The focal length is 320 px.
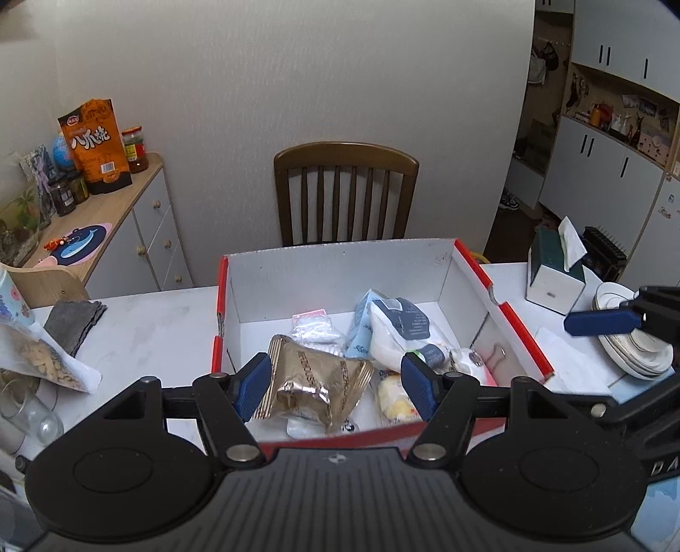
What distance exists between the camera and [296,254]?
34.4 centimetres

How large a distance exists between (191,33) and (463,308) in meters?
0.955

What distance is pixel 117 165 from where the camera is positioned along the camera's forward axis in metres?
0.650

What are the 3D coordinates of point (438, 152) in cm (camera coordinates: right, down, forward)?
(36.8, -46.7, 102.8)

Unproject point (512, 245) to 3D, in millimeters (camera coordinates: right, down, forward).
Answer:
(1273, -271, 2031)

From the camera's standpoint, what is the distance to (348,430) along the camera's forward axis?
0.937 feet

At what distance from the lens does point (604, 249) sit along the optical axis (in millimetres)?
1520

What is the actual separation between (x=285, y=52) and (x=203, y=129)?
0.336m

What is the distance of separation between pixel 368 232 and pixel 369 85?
0.520 metres

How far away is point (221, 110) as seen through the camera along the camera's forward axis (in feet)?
2.618

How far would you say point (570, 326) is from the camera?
16.7 centimetres

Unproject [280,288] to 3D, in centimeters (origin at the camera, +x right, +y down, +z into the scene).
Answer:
(-6.5, 0.7, 37.0)

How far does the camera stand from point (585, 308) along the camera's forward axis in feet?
1.433

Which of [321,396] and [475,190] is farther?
[475,190]

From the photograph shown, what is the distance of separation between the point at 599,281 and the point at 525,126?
244.9 cm

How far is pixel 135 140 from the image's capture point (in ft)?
2.361

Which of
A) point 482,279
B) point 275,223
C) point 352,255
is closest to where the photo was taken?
point 482,279

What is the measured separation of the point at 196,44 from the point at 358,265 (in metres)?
0.821

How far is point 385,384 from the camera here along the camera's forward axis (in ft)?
0.981

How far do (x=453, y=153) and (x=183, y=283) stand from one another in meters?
1.074

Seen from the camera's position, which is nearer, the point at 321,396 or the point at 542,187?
the point at 321,396

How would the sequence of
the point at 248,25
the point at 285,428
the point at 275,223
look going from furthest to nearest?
the point at 275,223 → the point at 248,25 → the point at 285,428

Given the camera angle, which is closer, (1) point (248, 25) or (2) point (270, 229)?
(1) point (248, 25)
